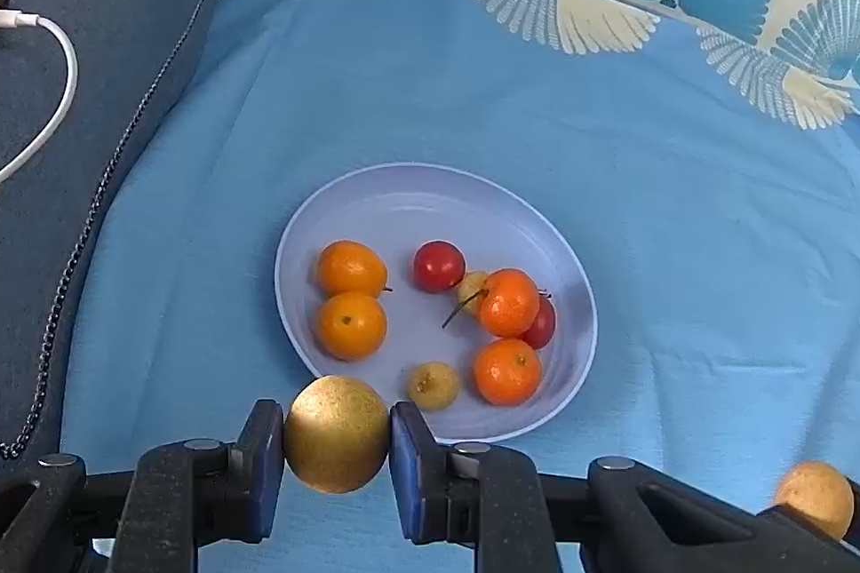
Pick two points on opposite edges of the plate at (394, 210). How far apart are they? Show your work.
Real size ≈ 19.3 cm
Opposite edges: (290, 220), (587, 373)
Size in the image = √((587 − 290)² + (373 − 220)²) = 334 px
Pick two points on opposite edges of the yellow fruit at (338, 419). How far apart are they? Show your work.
Real size ≈ 2.5 cm
Opposite edges: (328, 492), (345, 377)
Size in the image = √((345 − 328)² + (492 − 377)²) = 116 px
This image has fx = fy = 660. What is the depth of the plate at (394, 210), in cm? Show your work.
Distance from the camera = focal length × real size ÷ size in the image = 660 × 19.3 ÷ 334 = 38.1 cm
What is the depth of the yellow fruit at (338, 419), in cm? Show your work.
Distance from the camera = focal length × real size ÷ size in the image = 660 × 2.5 ÷ 116 = 14.2 cm
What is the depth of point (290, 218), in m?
0.413
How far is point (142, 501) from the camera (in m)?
0.083
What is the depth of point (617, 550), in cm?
7.5
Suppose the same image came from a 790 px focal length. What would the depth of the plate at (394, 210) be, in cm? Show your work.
Distance from the camera = focal length × real size ÷ size in the image = 790 × 19.3 ÷ 334 = 45.6 cm
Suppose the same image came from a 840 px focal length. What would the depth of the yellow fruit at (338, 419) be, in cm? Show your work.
Distance from the camera = focal length × real size ÷ size in the image = 840 × 2.5 ÷ 116 = 18.1 cm
